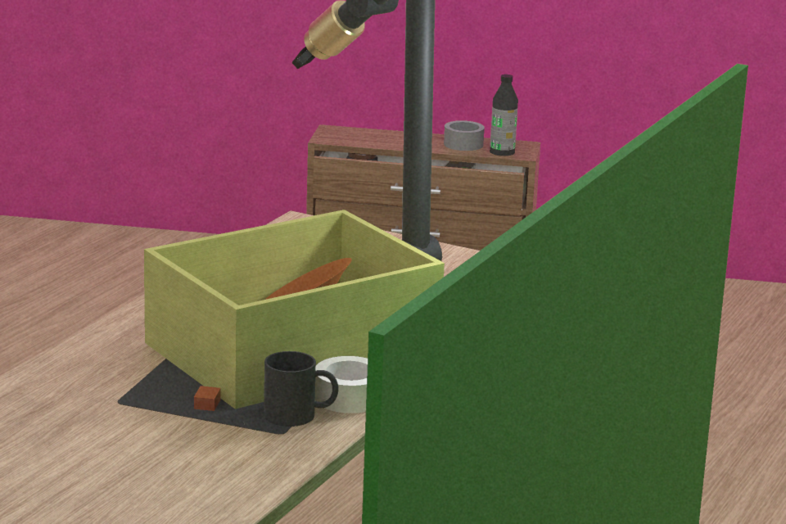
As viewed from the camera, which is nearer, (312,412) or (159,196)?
(312,412)

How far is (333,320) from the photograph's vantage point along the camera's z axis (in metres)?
3.072

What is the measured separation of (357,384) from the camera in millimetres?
3002

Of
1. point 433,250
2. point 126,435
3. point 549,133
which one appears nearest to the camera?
point 126,435

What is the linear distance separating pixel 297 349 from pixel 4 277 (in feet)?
9.076

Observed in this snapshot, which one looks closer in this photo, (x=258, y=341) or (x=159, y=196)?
(x=258, y=341)

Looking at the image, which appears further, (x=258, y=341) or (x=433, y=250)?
(x=433, y=250)

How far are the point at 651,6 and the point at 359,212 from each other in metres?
1.280

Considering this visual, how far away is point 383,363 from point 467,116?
3625 mm

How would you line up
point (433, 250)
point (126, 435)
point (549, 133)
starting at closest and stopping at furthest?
point (126, 435)
point (433, 250)
point (549, 133)

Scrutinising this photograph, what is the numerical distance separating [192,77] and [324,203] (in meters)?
1.185

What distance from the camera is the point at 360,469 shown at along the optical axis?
15.000 feet

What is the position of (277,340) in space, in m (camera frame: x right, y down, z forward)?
(-0.182, 0.123, 3.019)

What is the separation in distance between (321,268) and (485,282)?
92.5 centimetres

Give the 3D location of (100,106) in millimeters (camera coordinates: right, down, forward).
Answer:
(-909, -482, 5938)

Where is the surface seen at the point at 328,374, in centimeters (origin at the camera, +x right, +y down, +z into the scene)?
(-10.0, 17.4, 296.4)

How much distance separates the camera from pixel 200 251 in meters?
3.232

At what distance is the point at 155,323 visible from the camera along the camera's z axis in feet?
10.473

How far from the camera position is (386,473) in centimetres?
227.2

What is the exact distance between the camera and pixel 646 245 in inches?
119.31

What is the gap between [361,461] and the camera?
4.612 metres

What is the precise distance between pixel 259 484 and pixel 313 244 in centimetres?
68.3

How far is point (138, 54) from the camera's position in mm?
5859
